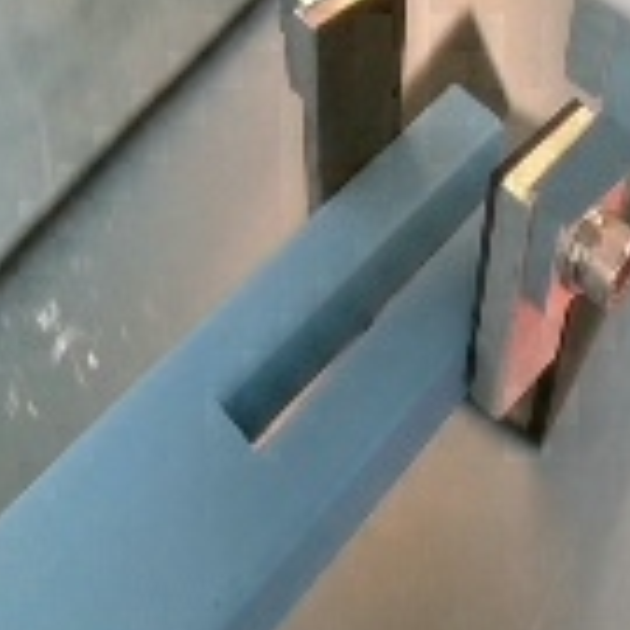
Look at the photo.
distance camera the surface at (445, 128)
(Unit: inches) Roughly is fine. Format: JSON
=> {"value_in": 7}
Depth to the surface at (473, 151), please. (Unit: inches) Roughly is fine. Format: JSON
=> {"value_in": 6}
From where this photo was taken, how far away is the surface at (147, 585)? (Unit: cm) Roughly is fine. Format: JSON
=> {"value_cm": 12}
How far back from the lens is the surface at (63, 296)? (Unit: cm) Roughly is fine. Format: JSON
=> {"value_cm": 33}
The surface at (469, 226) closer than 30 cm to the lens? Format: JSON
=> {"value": true}
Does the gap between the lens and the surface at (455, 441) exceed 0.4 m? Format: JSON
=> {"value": false}
